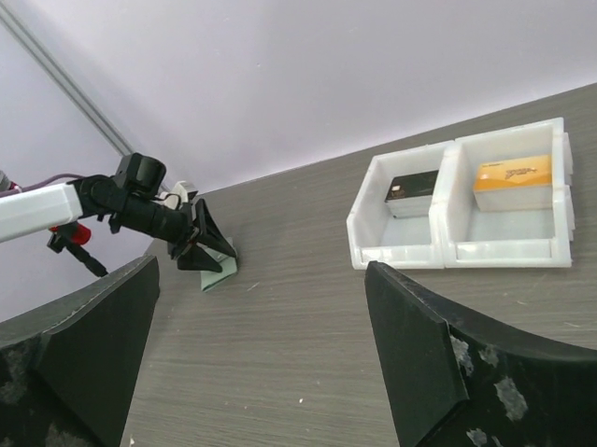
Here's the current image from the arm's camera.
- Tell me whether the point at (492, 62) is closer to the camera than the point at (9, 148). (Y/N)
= Y
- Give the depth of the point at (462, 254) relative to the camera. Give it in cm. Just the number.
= 46.9
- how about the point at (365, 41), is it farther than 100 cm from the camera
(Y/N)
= N
